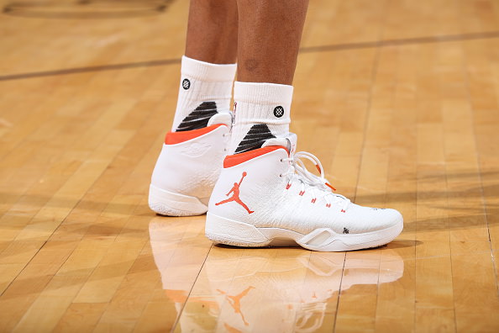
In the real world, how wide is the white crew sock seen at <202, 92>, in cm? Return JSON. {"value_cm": 10}
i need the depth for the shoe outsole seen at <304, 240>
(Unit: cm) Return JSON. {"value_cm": 211}
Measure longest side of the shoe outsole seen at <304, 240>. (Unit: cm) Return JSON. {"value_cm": 30}
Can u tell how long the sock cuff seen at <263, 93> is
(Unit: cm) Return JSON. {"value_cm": 9}
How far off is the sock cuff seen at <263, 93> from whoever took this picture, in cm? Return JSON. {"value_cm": 208}
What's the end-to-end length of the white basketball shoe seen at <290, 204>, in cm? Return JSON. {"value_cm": 30}
